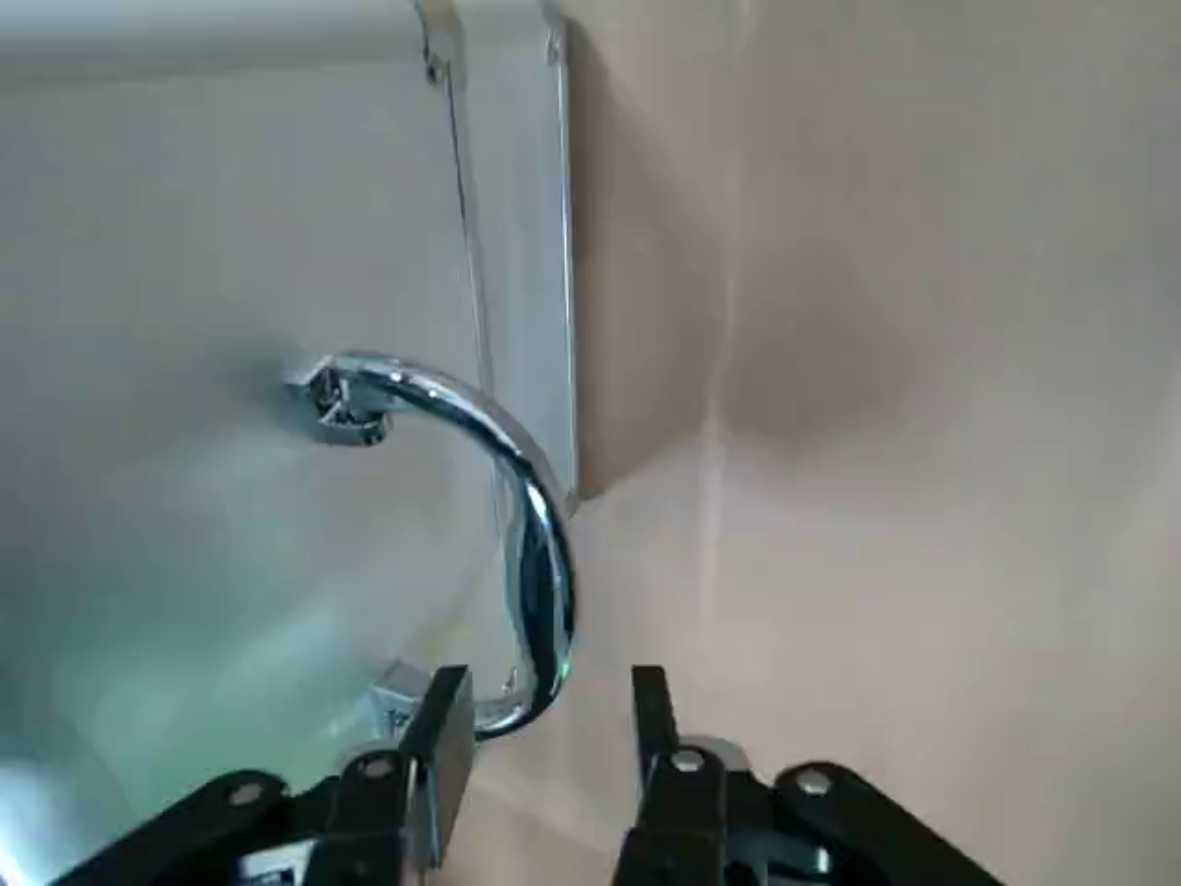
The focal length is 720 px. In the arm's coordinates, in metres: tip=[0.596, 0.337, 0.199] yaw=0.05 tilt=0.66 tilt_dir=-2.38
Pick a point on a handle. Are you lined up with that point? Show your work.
Handle: at (351, 392)
Where the gripper would land if lowered vertically: (806, 372)
Offset right in the picture ≈ -0.060 m
Offset up in the picture ≈ 0.054 m, ignoring height (the point only appears below the landing spot because of the viewpoint)
Picture right, in the arm's axes = (cos(yaw), sin(yaw)) = (cos(0.05), sin(0.05)) = (0.999, 0.050)
Picture up, in the arm's axes = (-sin(yaw), cos(yaw)) = (-0.050, 0.999)
Move = offset right × picture right + offset up × picture up = -0.060 × (0.999, 0.050) + 0.054 × (-0.050, 0.999) = (-0.063, 0.051) m
Goal = tip + move = (0.596, 0.337) + (-0.063, 0.051) = (0.533, 0.388) m
Distance to move = √((-0.063)² + 0.051²) = 0.081 m
Lined up (within 0.02 m)? 0.081 ≥ 0.02, so no
